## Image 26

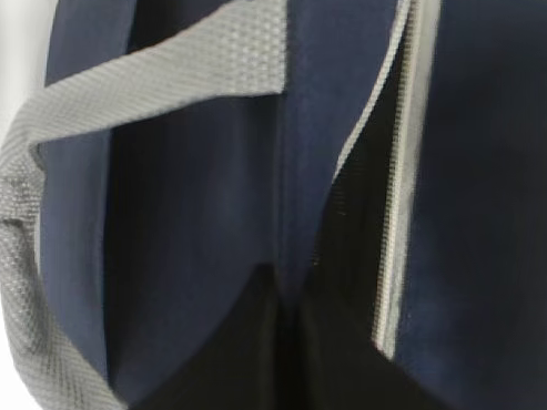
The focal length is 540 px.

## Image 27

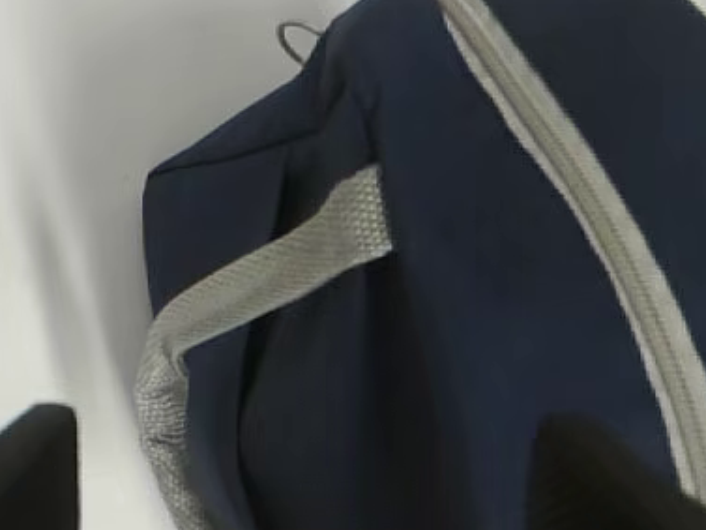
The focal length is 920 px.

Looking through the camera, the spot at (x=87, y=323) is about 384 mm away.
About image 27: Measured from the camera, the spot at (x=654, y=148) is 223 mm away.
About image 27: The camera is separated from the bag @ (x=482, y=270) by 207 mm.
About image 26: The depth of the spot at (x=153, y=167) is 136 mm.
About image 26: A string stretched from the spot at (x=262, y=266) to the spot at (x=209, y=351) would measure 35 mm.
